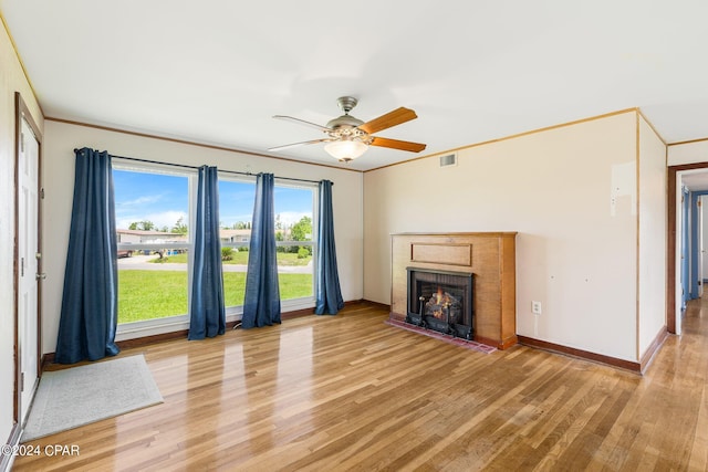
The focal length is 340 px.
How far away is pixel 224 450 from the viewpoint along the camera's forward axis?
2.02 m

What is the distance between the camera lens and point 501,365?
330 cm

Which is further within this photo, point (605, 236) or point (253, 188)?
point (253, 188)

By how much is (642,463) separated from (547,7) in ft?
8.35

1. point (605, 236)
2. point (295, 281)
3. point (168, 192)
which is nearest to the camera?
point (605, 236)

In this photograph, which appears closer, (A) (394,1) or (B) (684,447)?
(A) (394,1)

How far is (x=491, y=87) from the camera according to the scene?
267 cm

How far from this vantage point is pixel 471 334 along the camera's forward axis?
394cm

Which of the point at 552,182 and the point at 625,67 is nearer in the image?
the point at 625,67

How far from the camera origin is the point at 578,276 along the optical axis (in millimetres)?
3461

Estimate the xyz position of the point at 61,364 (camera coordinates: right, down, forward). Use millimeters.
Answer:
(-2881, 1264, 3322)

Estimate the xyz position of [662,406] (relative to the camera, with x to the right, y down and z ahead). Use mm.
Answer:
(2304, 1274, 2523)

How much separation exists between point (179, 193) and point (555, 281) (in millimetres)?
4542

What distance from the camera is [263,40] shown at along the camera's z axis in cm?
203

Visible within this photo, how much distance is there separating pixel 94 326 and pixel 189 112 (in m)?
2.39

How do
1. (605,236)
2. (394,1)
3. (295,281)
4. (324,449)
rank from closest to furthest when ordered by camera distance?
(394,1)
(324,449)
(605,236)
(295,281)

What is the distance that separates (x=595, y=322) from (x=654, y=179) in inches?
66.3

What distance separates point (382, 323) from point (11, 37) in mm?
4445

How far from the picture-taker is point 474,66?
233cm

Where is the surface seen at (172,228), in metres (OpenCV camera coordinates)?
(-2.28, -0.10, 4.22)

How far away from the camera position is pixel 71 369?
3.19 metres

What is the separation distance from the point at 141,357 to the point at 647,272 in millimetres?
5201

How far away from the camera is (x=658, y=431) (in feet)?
7.25
